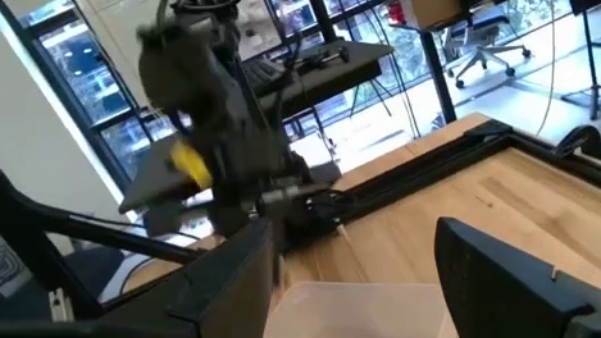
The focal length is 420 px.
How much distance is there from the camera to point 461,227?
0.10 metres

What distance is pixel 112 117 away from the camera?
11.208 feet

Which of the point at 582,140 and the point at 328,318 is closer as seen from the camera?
the point at 328,318

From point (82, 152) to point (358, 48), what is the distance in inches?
113.63

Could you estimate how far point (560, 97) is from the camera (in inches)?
97.91

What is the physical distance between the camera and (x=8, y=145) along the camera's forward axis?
3071mm

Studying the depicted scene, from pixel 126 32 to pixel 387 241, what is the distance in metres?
2.74

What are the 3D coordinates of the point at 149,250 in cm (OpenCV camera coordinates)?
(-22.6, 12.2, 63.8)

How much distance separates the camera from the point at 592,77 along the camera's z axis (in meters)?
2.31

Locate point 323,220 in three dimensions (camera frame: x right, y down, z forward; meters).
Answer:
(0.037, 0.081, 0.651)

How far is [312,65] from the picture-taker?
1117 mm

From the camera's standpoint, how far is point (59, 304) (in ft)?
2.06

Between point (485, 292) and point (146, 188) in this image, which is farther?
point (146, 188)

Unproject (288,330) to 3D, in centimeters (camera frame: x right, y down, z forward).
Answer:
(-1.2, 18.1, 46.8)

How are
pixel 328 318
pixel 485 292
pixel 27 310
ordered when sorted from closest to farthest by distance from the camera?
pixel 485 292
pixel 328 318
pixel 27 310

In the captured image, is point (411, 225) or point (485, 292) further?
point (411, 225)

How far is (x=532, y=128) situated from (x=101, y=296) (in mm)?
2341

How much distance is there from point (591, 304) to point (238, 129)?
32.8 cm

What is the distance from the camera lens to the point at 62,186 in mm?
3255

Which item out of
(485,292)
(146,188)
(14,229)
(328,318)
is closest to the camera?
(485,292)

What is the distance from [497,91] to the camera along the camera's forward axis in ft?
9.64

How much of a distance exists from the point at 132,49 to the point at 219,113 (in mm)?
2794

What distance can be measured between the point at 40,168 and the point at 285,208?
3.38 metres
